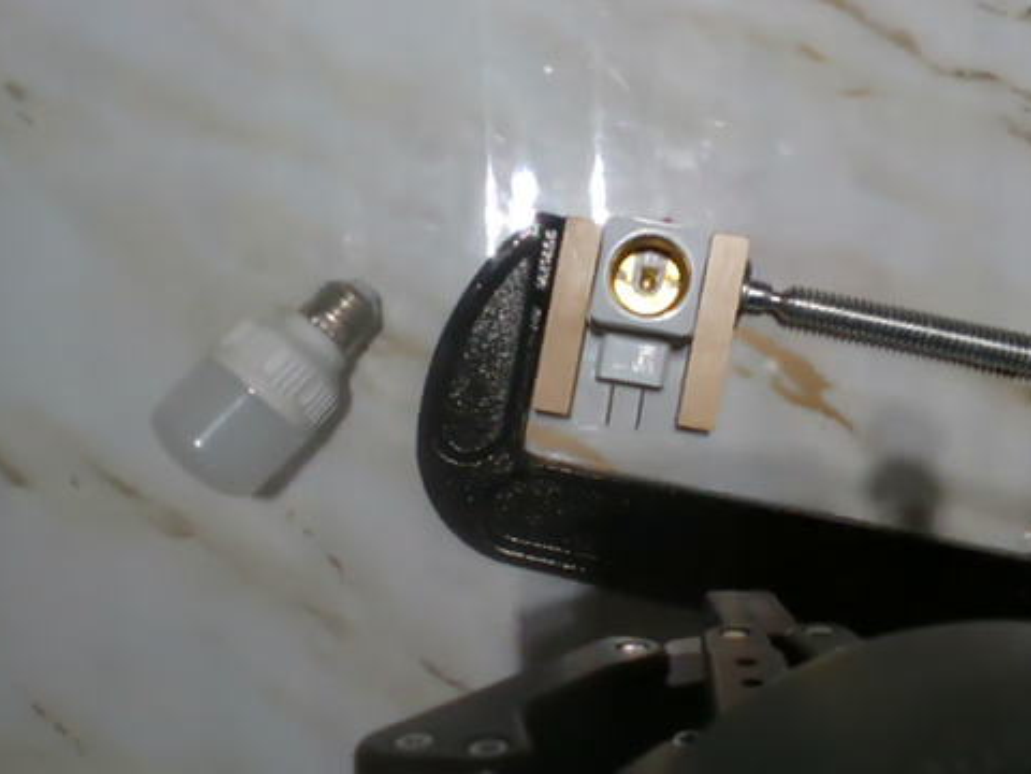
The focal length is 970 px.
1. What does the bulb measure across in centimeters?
4.7 cm
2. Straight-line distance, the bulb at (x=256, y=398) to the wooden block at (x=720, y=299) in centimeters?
17.3 cm
